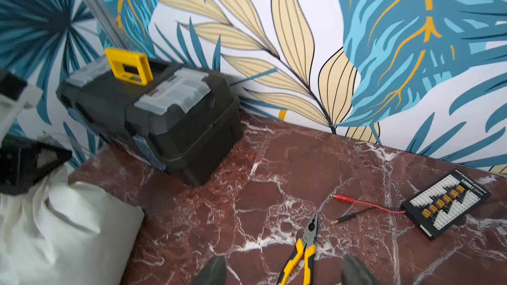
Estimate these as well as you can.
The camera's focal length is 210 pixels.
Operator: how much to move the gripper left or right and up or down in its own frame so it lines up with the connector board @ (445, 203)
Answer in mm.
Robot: Go 288 millimetres right and 170 millimetres down.
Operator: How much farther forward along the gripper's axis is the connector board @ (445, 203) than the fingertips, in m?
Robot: 0.238 metres ahead.
